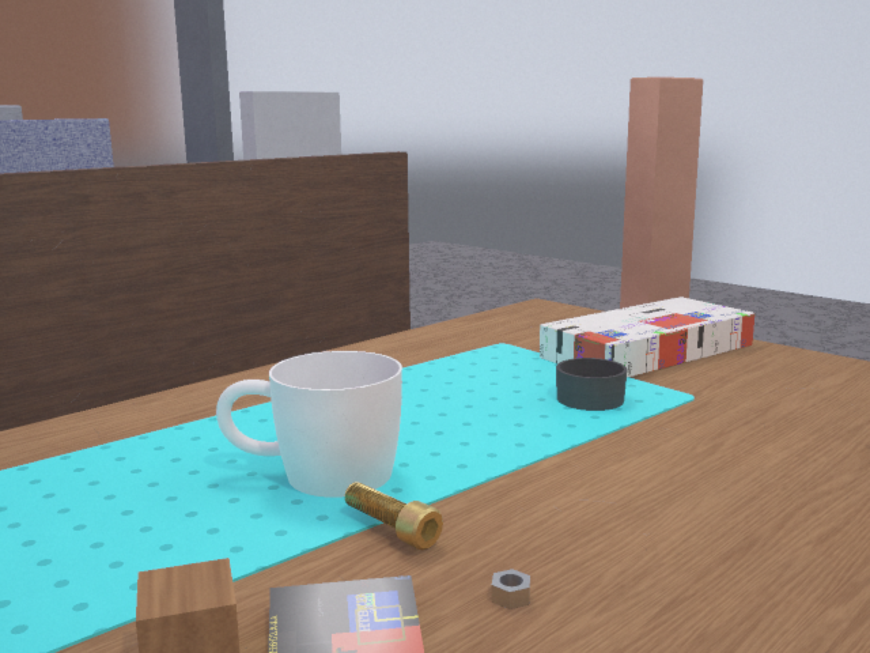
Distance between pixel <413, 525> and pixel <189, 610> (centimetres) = 15
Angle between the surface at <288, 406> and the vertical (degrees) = 2
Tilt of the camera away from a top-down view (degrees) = 76
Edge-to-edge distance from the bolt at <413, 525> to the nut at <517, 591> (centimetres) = 5
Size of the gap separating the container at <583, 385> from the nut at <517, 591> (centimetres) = 28
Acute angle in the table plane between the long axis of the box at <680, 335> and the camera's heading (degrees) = 56
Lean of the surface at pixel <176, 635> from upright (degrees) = 0
